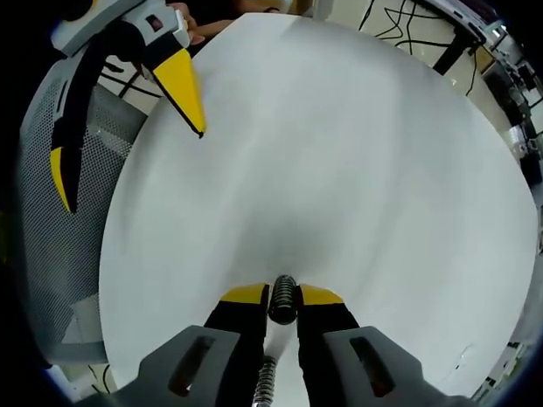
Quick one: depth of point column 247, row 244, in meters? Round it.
0.14 m
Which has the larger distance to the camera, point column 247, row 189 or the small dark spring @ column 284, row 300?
point column 247, row 189
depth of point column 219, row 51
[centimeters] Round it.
19 cm
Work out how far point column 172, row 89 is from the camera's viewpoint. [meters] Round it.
0.08 m
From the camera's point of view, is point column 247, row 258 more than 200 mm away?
no
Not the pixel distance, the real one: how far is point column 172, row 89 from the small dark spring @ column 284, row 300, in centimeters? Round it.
13 cm
